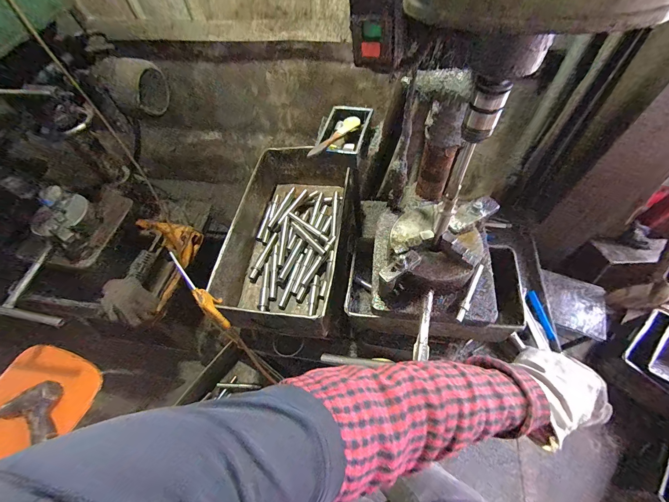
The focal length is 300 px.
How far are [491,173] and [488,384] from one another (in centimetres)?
149.7

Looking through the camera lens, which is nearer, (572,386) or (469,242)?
(572,386)

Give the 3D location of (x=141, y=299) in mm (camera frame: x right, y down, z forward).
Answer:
(-682, 170, 1069)

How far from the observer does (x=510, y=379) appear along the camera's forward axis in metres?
0.39

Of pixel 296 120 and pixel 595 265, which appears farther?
pixel 296 120

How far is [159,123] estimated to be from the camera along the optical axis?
1.72m

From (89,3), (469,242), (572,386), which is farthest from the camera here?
(89,3)

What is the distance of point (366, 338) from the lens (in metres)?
0.93

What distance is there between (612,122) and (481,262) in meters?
0.85

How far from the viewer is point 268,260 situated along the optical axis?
99.8 centimetres

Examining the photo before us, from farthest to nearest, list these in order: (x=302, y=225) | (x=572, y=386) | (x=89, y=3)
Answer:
(x=89, y=3), (x=302, y=225), (x=572, y=386)

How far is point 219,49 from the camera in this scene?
1.28m

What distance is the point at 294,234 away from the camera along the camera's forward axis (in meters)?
1.02

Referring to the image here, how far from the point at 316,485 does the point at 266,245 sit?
872 millimetres

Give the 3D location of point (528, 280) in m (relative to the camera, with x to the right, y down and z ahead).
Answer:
(0.685, 0.103, 1.069)

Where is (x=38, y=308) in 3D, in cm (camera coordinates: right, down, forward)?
(-97.3, 18.8, 99.3)

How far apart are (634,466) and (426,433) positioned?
56.90 inches

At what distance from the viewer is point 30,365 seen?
1.05m

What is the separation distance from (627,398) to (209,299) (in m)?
1.66

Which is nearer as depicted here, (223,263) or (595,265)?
(223,263)

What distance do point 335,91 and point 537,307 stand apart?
1.22 meters

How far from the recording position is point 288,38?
1.20m

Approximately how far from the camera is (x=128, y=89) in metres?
1.01
